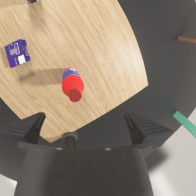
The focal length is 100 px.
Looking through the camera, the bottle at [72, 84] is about 0.235m away.
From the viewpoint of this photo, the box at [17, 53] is 0.225m away.
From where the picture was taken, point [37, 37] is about 0.267m away.
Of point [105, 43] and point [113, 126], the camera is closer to point [105, 43].
